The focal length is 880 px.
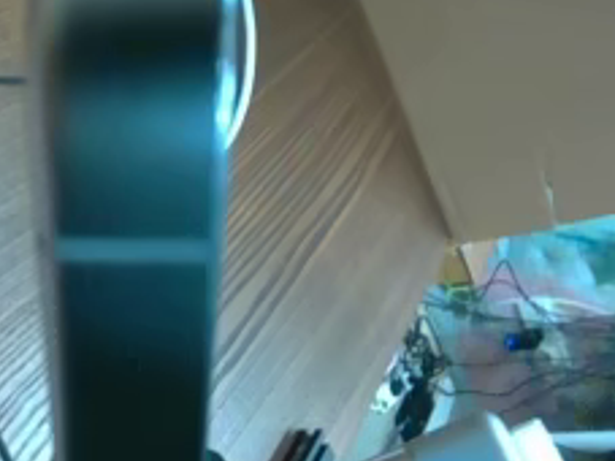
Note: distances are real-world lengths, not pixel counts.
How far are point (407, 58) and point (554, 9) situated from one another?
0.476 feet

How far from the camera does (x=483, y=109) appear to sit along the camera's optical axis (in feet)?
3.015

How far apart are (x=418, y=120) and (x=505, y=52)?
0.375ft

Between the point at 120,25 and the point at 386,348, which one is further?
the point at 386,348

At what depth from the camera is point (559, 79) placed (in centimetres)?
88.0

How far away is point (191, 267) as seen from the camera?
0.165 feet

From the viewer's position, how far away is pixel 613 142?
0.893 metres

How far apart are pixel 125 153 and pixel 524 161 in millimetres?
916

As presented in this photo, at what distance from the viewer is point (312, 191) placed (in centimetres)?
75.9

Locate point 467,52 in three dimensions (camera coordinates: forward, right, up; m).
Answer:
(0.897, 0.151, 0.175)

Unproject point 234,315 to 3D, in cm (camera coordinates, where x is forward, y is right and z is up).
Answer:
(63.1, -5.4, -6.0)

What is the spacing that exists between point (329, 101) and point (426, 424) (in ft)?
7.324

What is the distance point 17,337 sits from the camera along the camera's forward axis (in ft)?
1.494

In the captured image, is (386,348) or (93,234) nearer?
(93,234)

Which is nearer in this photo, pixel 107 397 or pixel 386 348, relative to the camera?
pixel 107 397

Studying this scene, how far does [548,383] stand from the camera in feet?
9.202

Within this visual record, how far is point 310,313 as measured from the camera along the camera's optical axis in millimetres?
721

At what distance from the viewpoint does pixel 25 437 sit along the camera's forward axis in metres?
0.449

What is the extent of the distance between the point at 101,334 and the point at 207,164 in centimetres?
1.3

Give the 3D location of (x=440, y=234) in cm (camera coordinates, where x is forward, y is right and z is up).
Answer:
(97.9, 13.5, -0.3)

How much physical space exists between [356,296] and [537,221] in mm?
263
